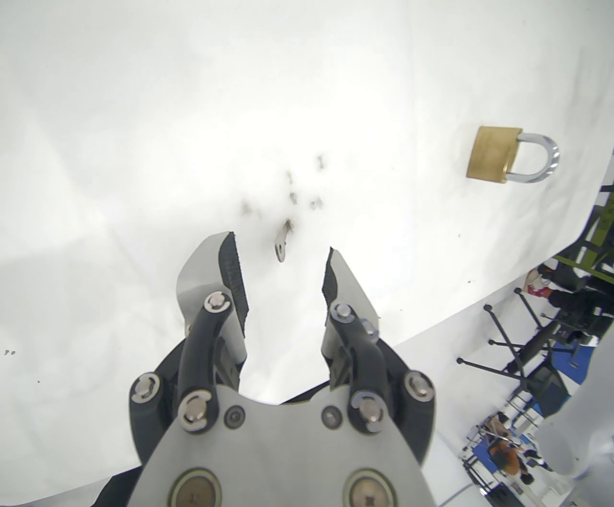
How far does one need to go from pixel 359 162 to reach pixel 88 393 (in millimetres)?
260

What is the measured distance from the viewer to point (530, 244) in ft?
1.08

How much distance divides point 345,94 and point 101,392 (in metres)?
0.27

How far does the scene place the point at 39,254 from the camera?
0.362 ft

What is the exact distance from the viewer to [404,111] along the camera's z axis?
0.16 m

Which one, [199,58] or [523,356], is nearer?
[199,58]

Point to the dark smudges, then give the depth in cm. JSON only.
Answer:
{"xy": [292, 197], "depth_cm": 15.1}

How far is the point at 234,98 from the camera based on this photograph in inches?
4.51

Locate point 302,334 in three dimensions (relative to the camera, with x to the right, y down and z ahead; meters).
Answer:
(0.011, 0.074, 0.217)

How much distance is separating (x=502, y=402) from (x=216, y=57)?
18.666ft

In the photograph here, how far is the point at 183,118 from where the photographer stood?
11.0cm

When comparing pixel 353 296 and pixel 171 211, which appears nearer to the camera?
pixel 353 296

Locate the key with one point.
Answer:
(280, 246)

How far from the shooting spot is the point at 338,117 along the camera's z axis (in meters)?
0.14

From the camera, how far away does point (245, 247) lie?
6.05 inches

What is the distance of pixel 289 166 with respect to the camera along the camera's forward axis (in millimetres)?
141

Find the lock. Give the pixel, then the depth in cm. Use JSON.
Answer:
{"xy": [495, 154], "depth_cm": 18.3}

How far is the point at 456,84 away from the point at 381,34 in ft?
0.26

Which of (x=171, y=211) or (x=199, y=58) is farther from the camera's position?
(x=171, y=211)

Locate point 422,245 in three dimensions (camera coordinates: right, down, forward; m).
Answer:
(0.134, -0.011, 0.229)
